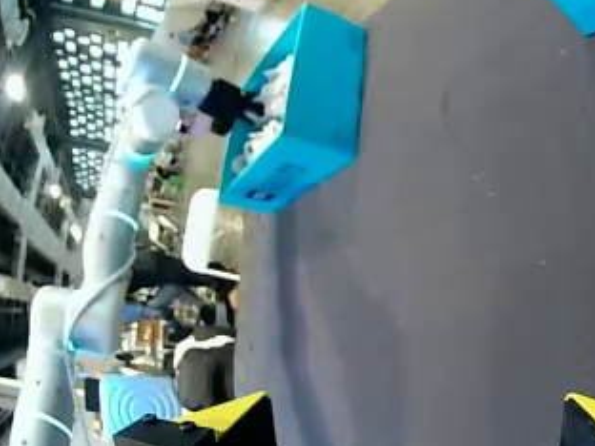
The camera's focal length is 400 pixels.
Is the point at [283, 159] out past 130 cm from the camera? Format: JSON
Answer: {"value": false}
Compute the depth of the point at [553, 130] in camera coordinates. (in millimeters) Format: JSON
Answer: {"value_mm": 324}
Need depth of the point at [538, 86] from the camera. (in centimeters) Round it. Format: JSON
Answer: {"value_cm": 35}
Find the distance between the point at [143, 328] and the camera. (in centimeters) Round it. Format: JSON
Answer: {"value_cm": 417}
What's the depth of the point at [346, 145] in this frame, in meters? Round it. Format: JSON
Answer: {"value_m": 0.65}
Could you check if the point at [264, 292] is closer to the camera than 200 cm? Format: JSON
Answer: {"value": true}
